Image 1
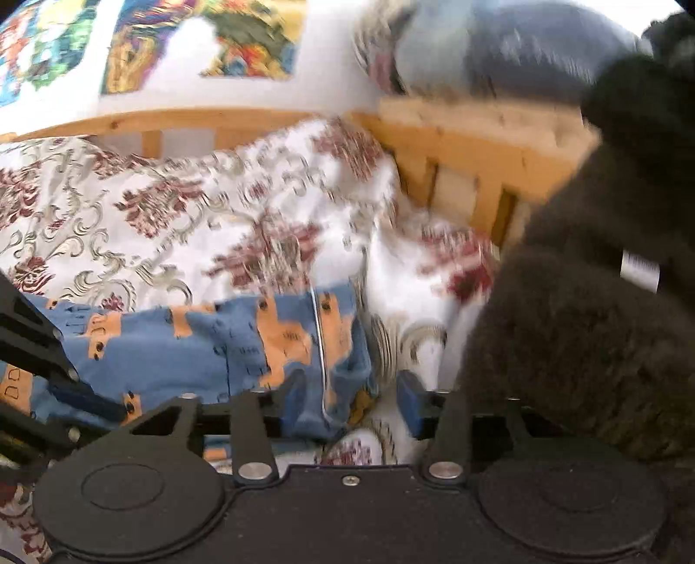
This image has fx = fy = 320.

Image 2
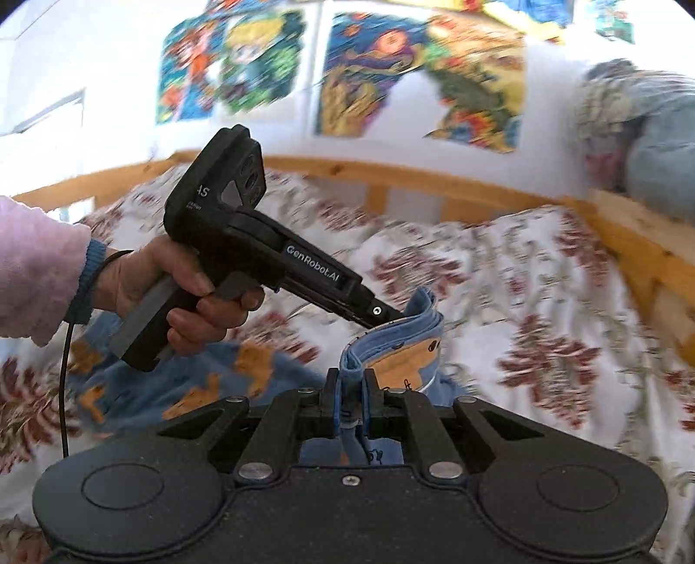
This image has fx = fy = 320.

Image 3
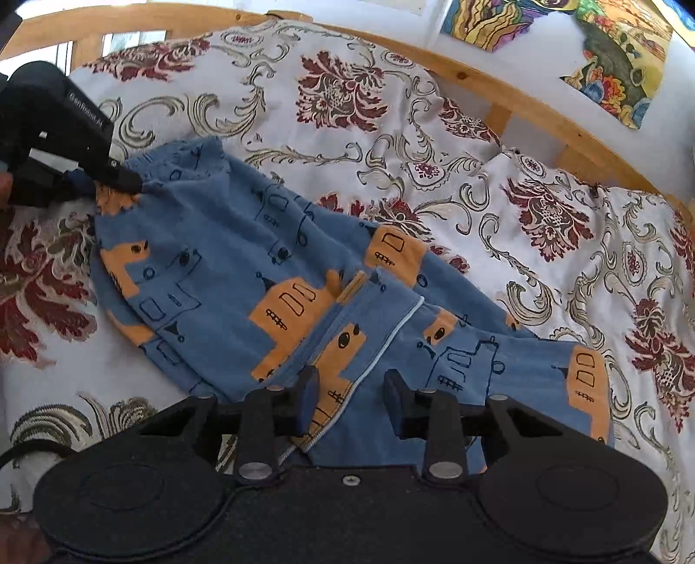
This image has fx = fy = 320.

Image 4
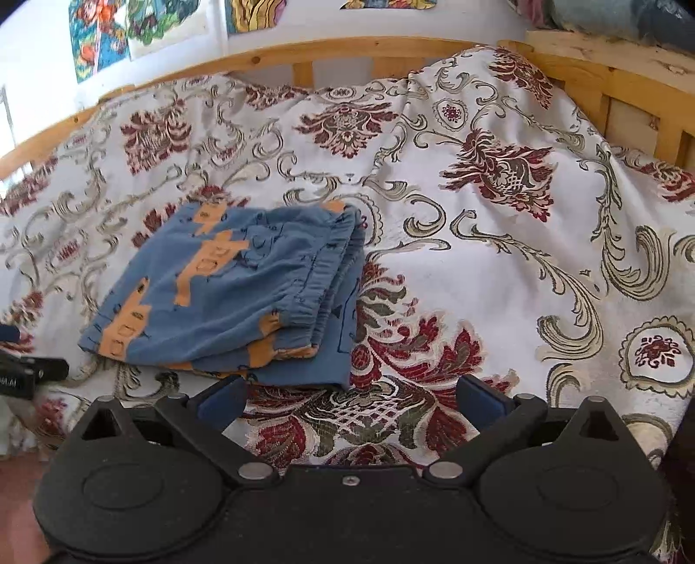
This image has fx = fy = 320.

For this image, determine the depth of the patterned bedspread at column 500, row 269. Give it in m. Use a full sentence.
From the viewpoint of this photo, the patterned bedspread at column 500, row 269 is 0.219 m away.

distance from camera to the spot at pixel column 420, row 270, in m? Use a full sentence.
The range from the camera to the spot at pixel column 420, row 270 is 0.225 m.

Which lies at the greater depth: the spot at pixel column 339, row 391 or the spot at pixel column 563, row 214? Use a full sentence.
Of the spot at pixel column 339, row 391 and the spot at pixel column 563, row 214, the one sitting further away is the spot at pixel column 563, row 214.

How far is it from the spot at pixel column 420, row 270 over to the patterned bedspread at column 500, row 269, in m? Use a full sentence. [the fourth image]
Between the spot at pixel column 420, row 270 and the patterned bedspread at column 500, row 269, the distance is 0.060 m.

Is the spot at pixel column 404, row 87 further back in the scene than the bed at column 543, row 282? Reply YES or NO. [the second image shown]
YES

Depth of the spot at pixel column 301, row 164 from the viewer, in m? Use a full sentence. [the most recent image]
From the lens, the spot at pixel column 301, row 164 is about 0.443 m away.

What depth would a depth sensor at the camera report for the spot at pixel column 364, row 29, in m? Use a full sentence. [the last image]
The spot at pixel column 364, row 29 sits 0.592 m from the camera.

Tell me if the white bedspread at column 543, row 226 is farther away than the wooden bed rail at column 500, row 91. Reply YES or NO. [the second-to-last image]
NO

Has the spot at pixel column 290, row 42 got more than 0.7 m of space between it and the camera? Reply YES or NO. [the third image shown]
NO

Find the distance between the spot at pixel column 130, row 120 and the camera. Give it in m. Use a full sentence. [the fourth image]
The spot at pixel column 130, row 120 sits 0.442 m from the camera.

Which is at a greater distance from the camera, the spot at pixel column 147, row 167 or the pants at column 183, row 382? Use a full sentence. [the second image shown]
Ranking the spot at pixel column 147, row 167 and the pants at column 183, row 382 by depth, the farther comes out as the spot at pixel column 147, row 167.

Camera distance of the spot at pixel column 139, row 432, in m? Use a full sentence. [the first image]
The z-distance from the camera to the spot at pixel column 139, row 432 is 0.062 m.

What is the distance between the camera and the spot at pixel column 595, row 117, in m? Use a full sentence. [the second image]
The scene depth at the spot at pixel column 595, row 117 is 0.473 m.

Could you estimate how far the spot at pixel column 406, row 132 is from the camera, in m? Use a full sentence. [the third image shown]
Relative to the camera, the spot at pixel column 406, row 132 sits at a depth of 0.447 m.

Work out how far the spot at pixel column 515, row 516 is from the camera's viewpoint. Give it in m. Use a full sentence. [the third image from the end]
From the lens, the spot at pixel column 515, row 516 is about 0.041 m away.

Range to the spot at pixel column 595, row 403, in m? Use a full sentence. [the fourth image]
The picture puts the spot at pixel column 595, row 403 at a depth of 0.071 m.

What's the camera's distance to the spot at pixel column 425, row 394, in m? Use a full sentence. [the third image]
Measured from the camera, the spot at pixel column 425, row 394 is 0.094 m away.

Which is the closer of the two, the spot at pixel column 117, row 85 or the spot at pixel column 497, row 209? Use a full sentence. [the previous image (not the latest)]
Between the spot at pixel column 117, row 85 and the spot at pixel column 497, row 209, the one more in the foreground is the spot at pixel column 117, row 85.

